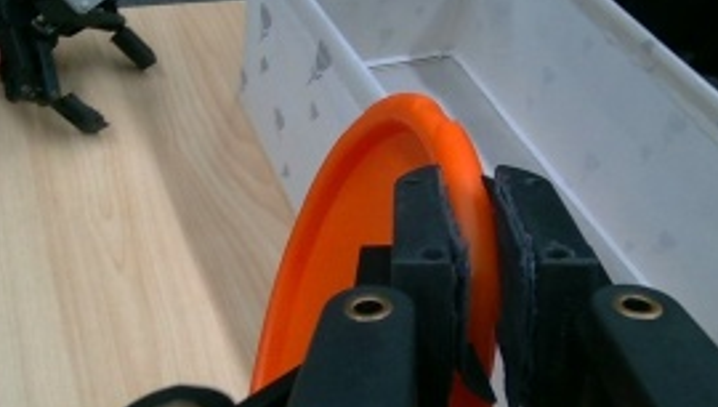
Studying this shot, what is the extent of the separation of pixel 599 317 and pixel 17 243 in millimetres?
467

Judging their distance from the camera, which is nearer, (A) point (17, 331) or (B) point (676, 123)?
(A) point (17, 331)

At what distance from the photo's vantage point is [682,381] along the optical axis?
0.06 meters

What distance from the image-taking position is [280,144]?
483 mm

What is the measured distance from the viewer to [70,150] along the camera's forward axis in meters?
0.51

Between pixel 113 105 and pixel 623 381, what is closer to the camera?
pixel 623 381

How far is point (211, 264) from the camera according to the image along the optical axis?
461 millimetres

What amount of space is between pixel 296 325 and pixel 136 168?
326 mm

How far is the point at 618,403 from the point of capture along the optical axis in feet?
0.20

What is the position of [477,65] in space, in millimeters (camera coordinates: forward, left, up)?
(647, -137, 159)

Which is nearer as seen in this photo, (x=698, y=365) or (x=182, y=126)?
(x=698, y=365)

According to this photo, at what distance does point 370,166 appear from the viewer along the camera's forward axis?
0.21 meters

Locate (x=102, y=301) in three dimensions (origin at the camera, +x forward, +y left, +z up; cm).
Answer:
(42.9, 17.7, -6.8)

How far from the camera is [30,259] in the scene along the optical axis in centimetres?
44.0

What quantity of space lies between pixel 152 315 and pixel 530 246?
39.3 cm

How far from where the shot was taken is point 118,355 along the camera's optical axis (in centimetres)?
40.9

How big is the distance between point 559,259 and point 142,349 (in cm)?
38.7

